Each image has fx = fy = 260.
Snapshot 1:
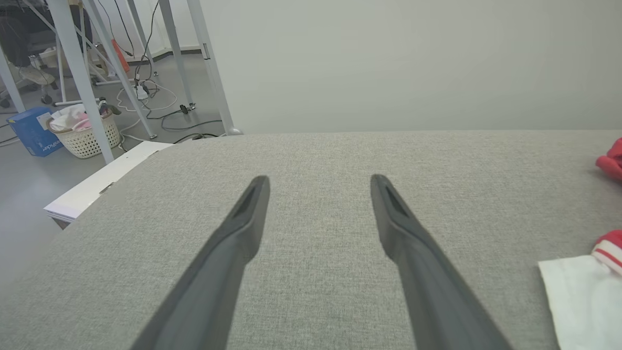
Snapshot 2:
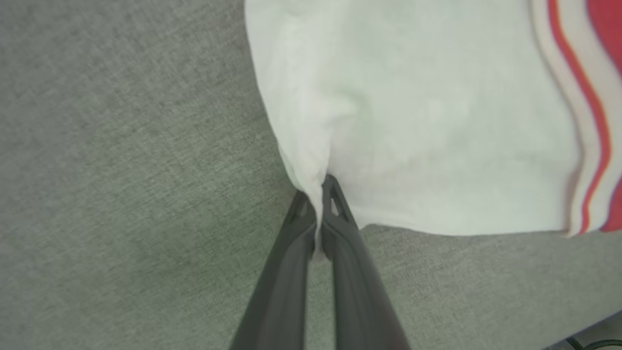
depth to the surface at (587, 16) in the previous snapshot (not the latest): 41.1 cm.
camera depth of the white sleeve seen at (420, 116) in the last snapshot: 8.9 cm.
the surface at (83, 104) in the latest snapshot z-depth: 7.9 cm.
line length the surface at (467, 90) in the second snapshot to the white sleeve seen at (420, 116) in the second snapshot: 1.8 cm.
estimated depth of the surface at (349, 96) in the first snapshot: 57.5 cm.
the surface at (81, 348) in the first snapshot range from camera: 16.8 cm.
